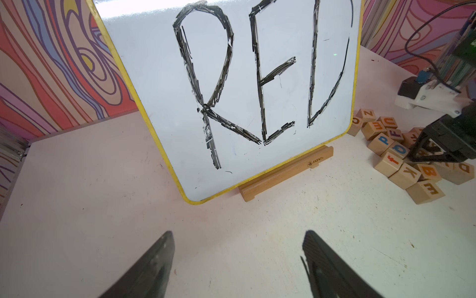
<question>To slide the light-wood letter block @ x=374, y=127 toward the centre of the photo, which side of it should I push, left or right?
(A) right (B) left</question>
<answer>A</answer>
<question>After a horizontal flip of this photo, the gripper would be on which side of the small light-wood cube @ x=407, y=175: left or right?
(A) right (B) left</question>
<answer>A</answer>
